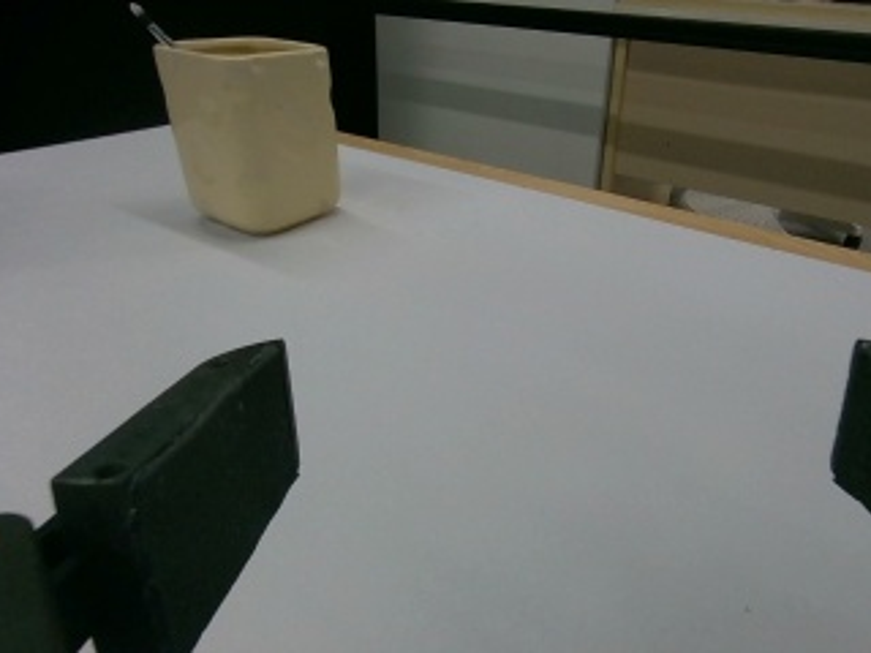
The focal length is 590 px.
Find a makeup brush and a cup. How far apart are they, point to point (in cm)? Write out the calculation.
Makeup brush: at (161, 39), depth ~ 35.2 cm
Cup: at (246, 82), depth ~ 33.2 cm
Difference across the image ~ 6.9 cm
Depth difference = 35.2 - 33.2 = 2.0 cm
Distance = sqrt(difference across the image**2 + depth difference**2) = sqrt(6.9**2 + 2.0**2) = 7.2 cm
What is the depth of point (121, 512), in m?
0.056
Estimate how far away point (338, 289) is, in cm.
32.7
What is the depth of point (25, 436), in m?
0.217
